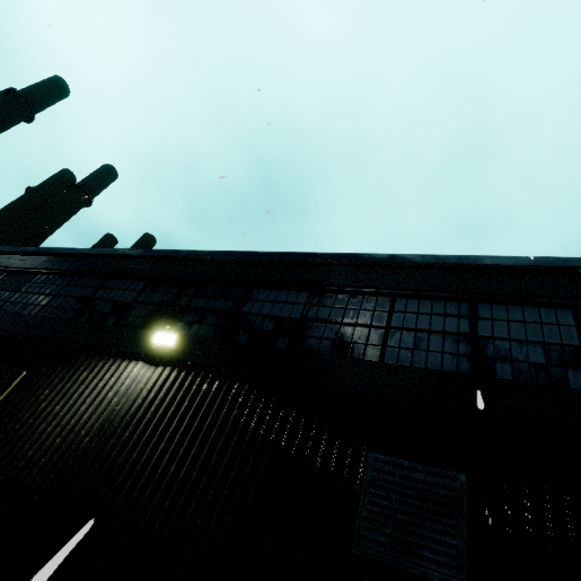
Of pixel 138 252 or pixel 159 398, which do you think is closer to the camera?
pixel 159 398

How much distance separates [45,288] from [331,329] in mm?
7509

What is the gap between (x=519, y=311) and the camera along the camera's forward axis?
5349mm

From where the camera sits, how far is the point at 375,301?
6117mm

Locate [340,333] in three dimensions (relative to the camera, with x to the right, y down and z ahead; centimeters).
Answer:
(79, 69, 578)

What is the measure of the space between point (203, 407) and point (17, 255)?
352 inches

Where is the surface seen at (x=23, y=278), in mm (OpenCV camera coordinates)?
(-7247, -329, 9587)

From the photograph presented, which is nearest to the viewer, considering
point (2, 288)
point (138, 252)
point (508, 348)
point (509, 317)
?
point (508, 348)

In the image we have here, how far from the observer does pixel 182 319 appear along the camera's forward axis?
6.87 metres

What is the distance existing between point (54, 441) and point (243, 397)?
2966 mm

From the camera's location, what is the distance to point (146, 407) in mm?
5341

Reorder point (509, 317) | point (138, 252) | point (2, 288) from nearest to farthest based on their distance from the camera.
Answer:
point (509, 317)
point (138, 252)
point (2, 288)

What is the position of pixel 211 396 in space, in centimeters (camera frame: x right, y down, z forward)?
(-117, 157, 524)

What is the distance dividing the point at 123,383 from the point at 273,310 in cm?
279

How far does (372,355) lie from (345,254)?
216 centimetres

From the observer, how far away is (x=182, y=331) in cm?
664

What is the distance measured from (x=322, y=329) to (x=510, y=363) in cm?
264

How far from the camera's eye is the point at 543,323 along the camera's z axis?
513cm

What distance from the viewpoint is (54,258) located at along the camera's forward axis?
9.66m

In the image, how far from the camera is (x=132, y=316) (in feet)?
23.9

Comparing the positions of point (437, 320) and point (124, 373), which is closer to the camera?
point (437, 320)

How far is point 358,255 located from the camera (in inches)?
261

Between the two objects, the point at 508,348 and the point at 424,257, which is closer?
the point at 508,348
